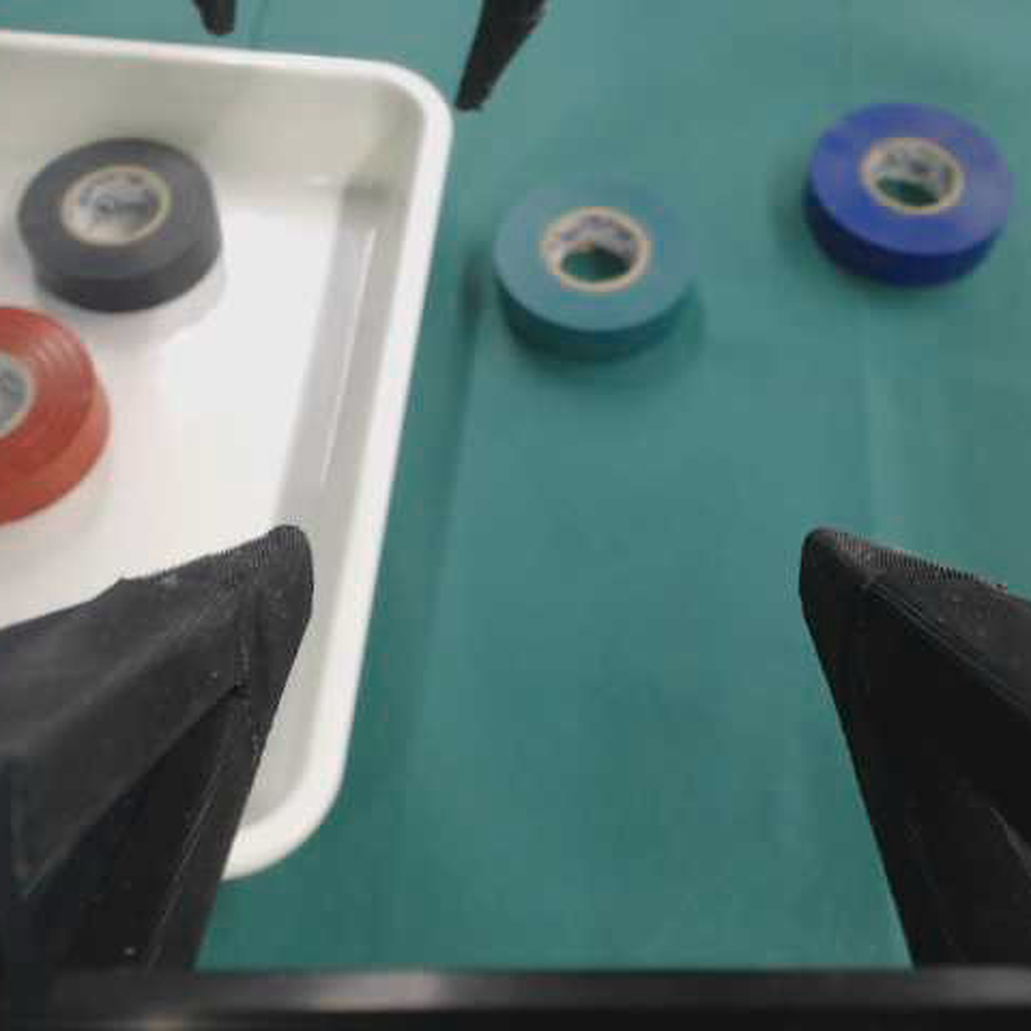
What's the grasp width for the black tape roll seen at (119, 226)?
6.6 cm
